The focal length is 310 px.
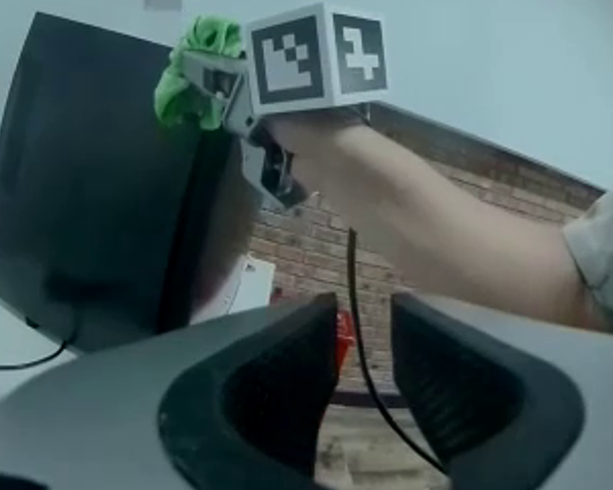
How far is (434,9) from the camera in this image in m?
0.893

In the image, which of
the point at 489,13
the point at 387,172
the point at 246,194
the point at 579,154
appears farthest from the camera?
the point at 579,154

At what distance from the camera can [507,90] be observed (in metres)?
1.018

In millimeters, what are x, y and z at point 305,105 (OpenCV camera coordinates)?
(-3, -84, 176)

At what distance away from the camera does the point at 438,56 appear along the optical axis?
3.152 ft

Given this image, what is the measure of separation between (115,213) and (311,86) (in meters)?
0.342

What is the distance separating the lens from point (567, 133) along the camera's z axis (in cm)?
110.0

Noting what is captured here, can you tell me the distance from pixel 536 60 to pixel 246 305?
1522 mm

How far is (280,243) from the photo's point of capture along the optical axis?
1.317 metres

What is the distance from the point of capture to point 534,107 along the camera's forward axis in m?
1.048

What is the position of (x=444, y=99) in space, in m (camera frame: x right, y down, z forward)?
(0.536, -0.551, 1.021)

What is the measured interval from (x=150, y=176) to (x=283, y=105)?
260 mm

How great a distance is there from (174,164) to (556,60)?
5.394 feet

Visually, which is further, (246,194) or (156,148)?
(246,194)

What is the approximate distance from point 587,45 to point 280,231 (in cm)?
181.8

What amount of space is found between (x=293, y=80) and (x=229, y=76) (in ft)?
0.257

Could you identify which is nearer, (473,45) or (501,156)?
(473,45)

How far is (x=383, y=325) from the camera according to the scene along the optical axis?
146.7 cm

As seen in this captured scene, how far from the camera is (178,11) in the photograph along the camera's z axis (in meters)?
0.840

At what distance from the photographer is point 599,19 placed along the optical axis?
887 millimetres

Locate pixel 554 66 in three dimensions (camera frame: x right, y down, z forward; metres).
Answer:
(1.171, -0.772, 0.982)

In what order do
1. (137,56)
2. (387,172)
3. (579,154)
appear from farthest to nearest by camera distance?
1. (579,154)
2. (137,56)
3. (387,172)
